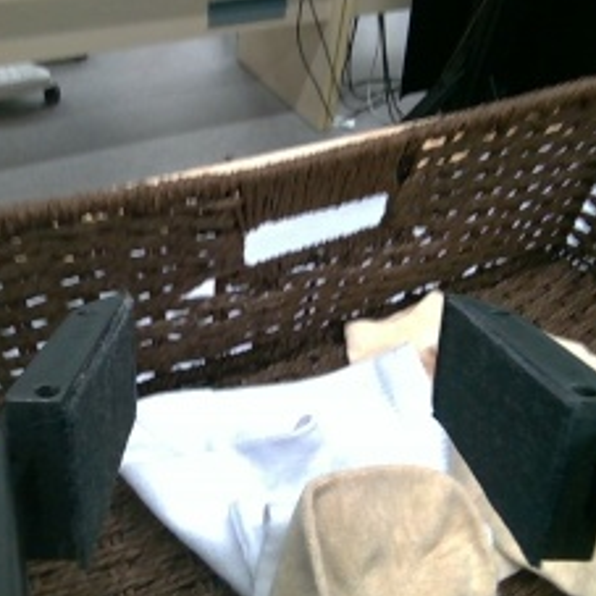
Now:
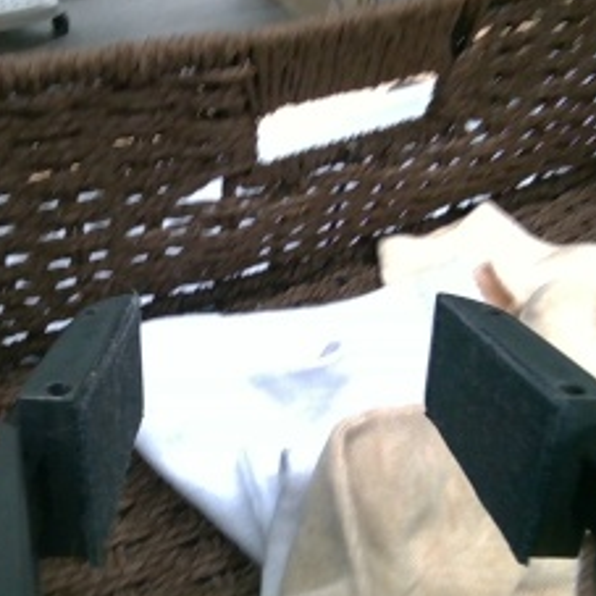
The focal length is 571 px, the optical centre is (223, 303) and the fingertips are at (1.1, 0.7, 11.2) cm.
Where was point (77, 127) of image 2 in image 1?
[102, 245]
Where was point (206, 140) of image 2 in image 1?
[202, 251]
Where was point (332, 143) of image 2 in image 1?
[304, 248]
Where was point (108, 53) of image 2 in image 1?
[131, 193]
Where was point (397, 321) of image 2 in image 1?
[361, 395]
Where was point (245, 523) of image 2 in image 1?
[236, 566]
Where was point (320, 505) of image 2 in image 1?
[294, 547]
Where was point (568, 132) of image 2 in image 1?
[500, 233]
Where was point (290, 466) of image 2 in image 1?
[271, 517]
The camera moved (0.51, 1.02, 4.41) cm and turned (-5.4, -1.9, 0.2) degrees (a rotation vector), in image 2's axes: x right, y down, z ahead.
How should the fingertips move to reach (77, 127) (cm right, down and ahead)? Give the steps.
In image 1: (102, 245)
Lens distortion: small
With the camera's turn undone = (102, 245) rotated by (5.4, 1.9, -0.2) degrees = (120, 191)
Disparity in y = 191 − 127 = 64 px
Pixels from centre = 191 − 303 = -112 px
Depth = (focal length × move down − pixels from centre × move ahead) ÷ disparity = (571 × 1.02 − (-112) × 4.41) ÷ 64 = (582.42 − (-493.92)) ÷ 64 = 1076.34 ÷ 64 = 16.8 cm
Right of the camera = (x − centre x) × depth ÷ focal length = (77 − 223) × 16.8 ÷ 571 = -4.3 cm
Down from the camera = (y − centre y) × depth ÷ focal length = (127 − 303) × 16.8 ÷ 571 = -5.2 cm
From the fingertips = (right, down, depth) − fingertips = (-4.3, -5.2, 16.8) − (1.1, 0.7, 11.2) = (-5.4, -5.9, 5.6) cm
Would the fingertips close on that exact spot? no
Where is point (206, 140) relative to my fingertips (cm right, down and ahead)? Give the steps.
In image 1: (202, 251)
Lens distortion: small
With the camera's turn undone = (202, 251) rotated by (5.4, 1.9, -0.2) degrees = (221, 196)
Disparity in y = 196 − 140 = 56 px
Pixels from centre = 196 − 303 = -107 px
Depth = (focal length × move down − pixels from centre × move ahead) ÷ disparity = (571 × 1.02 − (-107) × 4.41) ÷ 56 = (582.42 − (-471.87)) ÷ 56 = 1054.29 ÷ 56 = 18.8 cm
Right of the camera = (x − centre x) × depth ÷ focal length = (206 − 223) × 18.8 ÷ 571 = -0.6 cm
Down from the camera = (y − centre y) × depth ÷ focal length = (140 − 303) × 18.8 ÷ 571 = -5.4 cm
From the fingertips = (right, down, depth) − fingertips = (-0.6, -5.4, 18.8) − (1.1, 0.7, 11.2) = (-1.7, -6.1, 7.6) cm
Would the fingertips close on that exact spot? no
